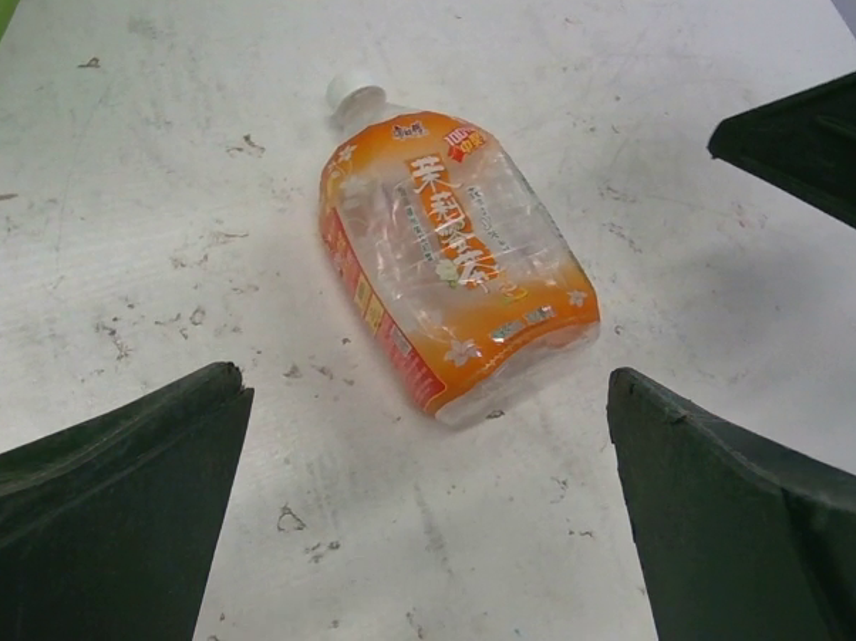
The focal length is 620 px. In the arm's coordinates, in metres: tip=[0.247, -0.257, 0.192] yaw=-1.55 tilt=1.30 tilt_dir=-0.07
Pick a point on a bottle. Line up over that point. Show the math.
Bottle: at (471, 292)
Where the gripper would land: (322, 473)
Error right in the picture ≈ 0.054 m
Error up in the picture ≈ 0.077 m
Picture right, in the arm's axes = (cos(yaw), sin(yaw)) = (cos(-1.55), sin(-1.55)) = (0.021, -1.000)
Picture up, in the arm's axes = (-sin(yaw), cos(yaw)) = (1.000, 0.021)
Move = error right × picture right + error up × picture up = 0.054 × (0.021, -1.000) + 0.077 × (1.000, 0.021) = (0.078, -0.052) m
Goal = tip + move = (0.247, -0.257) + (0.078, -0.052) = (0.325, -0.309) m
Length of the move = √(0.078² + (-0.052)²) = 0.094 m
Lined up already (within 0.02 m)? 0.094 ≥ 0.02, so no
